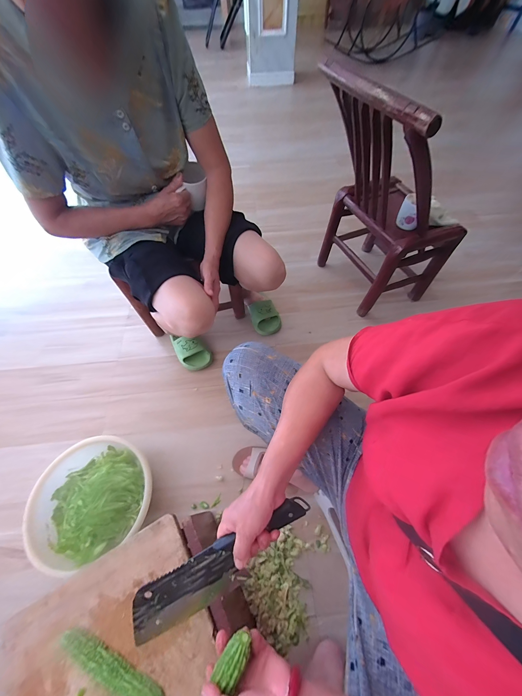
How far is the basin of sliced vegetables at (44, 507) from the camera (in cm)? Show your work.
Opposite edges: (23, 546), (149, 464)
True size ≈ 39.8 cm
Size in the image = sqrt((149 - 23)^2 + (546 - 464)^2) = 150 px
Focal length ≈ 250 px
Depth = focal length * true size / size in the image = 250 * 39.8 / 150 = 66.3 cm
